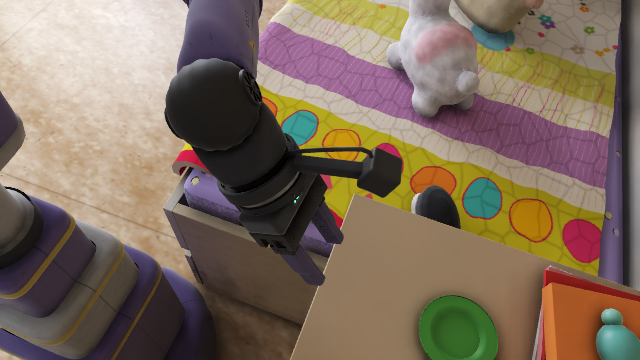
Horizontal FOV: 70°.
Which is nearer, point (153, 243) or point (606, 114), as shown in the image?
point (606, 114)

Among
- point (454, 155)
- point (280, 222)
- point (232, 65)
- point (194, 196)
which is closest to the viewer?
point (232, 65)

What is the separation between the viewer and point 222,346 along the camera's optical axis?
1337mm

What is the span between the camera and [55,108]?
177.9 cm

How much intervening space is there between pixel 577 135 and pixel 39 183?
1.69 meters

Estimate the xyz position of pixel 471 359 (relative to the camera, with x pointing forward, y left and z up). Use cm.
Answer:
(56.0, -18.6, -22.0)

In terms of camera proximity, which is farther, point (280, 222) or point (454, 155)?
point (454, 155)

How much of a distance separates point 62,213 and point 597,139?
3.797ft

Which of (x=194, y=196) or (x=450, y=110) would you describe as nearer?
(x=194, y=196)

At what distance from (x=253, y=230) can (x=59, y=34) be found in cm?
208.1

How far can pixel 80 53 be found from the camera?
194.8 cm

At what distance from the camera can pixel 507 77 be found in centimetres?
122.1

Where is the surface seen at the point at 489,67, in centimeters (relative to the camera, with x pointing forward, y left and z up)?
(123.8, -46.0, 30.5)

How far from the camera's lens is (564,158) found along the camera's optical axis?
1082 millimetres

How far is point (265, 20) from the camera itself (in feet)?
7.01

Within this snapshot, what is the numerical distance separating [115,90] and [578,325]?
5.938ft

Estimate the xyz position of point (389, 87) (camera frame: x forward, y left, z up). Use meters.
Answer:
(1.174, -0.179, 0.238)

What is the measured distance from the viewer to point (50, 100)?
1.80 metres

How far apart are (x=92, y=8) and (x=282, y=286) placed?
171.7 cm

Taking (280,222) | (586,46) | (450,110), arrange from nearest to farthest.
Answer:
(280,222)
(450,110)
(586,46)

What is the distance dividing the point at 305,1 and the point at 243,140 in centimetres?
111.9

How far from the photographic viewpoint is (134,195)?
159.1 cm

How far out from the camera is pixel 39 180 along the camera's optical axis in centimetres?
160.1
